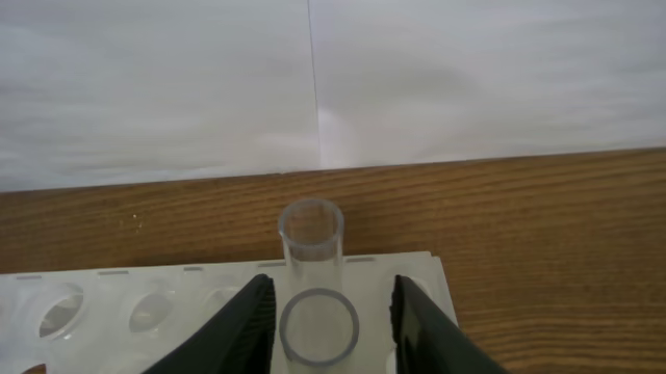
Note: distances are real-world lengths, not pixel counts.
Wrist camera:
| dist the point at (x=65, y=242) to the point at (x=469, y=191) | 13 inches |
| dist the point at (x=564, y=83) to the point at (x=494, y=180) | 3 inches |
| dist the point at (x=143, y=67) to the point at (x=310, y=59) | 4 inches |
| viewer distance to the point at (x=469, y=191) | 11 inches |
